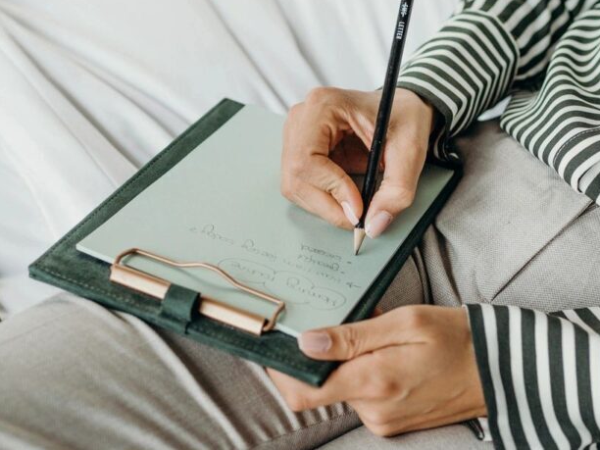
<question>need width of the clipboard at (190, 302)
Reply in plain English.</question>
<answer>The clipboard at (190, 302) is approximately 19.6 cm in width.</answer>
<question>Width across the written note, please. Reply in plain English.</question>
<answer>The width of the written note is 12.5 cm.</answer>
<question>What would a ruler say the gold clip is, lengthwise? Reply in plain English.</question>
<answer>In real life, the gold clip is about 10.0 cm long.</answer>
